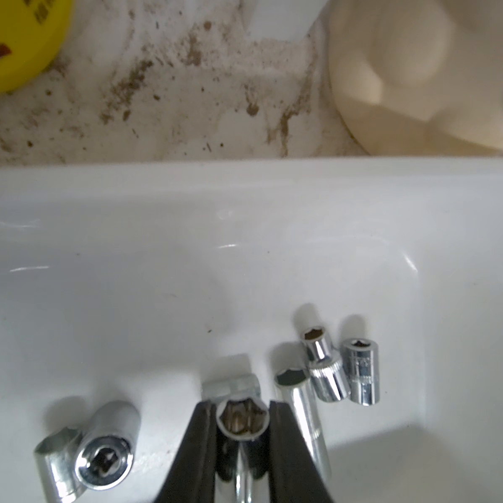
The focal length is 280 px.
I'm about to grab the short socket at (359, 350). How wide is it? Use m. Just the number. 0.015
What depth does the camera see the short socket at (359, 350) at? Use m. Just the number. 0.131
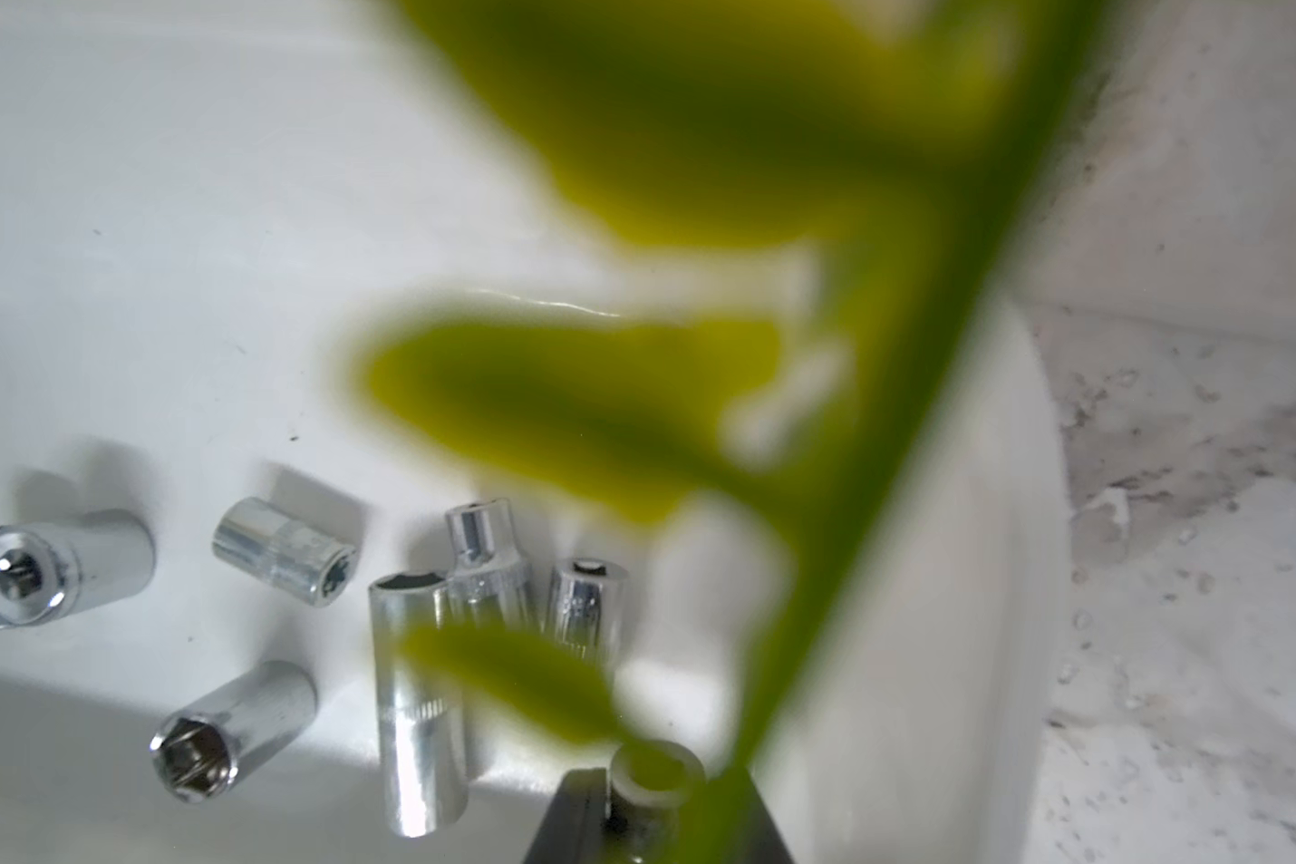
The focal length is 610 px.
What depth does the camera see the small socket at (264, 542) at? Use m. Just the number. 0.125
